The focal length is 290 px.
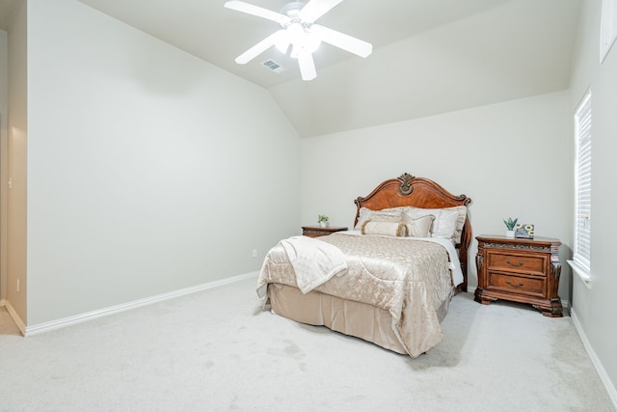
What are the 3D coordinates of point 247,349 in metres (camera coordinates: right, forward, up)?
(-0.47, 2.26, -1.11)

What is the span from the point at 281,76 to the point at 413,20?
1996 millimetres

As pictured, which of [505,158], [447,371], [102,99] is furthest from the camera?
[505,158]

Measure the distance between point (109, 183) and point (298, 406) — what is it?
2778 mm

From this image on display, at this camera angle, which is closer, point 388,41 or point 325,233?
point 388,41

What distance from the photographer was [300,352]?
7.28 feet

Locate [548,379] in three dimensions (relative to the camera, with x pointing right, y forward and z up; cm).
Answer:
(152, 185, -110)

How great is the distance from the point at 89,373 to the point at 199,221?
2.12 m

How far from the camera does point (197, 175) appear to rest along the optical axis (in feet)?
12.6

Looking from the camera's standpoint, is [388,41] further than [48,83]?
Yes

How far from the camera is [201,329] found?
263 centimetres

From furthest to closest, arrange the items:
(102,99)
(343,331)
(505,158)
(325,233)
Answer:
1. (325,233)
2. (505,158)
3. (102,99)
4. (343,331)

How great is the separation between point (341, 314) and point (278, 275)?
0.73 metres

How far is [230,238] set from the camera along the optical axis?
425cm

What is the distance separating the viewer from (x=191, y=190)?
376 centimetres

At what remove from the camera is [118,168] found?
308 centimetres

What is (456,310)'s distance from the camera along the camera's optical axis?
10.1 ft

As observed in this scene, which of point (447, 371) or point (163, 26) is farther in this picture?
point (163, 26)

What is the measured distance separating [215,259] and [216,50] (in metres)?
2.70

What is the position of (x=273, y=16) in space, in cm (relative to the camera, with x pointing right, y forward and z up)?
(-27, 226, 146)

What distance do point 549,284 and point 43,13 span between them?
5.39m

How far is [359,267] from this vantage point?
2.36 metres

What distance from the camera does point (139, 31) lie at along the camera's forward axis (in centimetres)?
324
